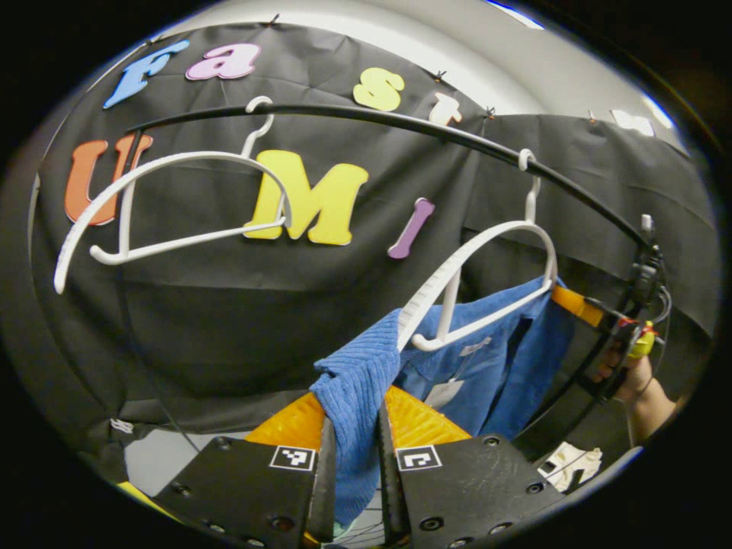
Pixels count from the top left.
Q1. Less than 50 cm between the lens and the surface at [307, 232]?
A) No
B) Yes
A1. A) No

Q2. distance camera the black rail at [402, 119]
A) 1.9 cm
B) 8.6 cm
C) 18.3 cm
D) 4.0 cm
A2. C) 18.3 cm

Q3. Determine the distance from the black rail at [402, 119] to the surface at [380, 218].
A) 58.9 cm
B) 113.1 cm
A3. A) 58.9 cm

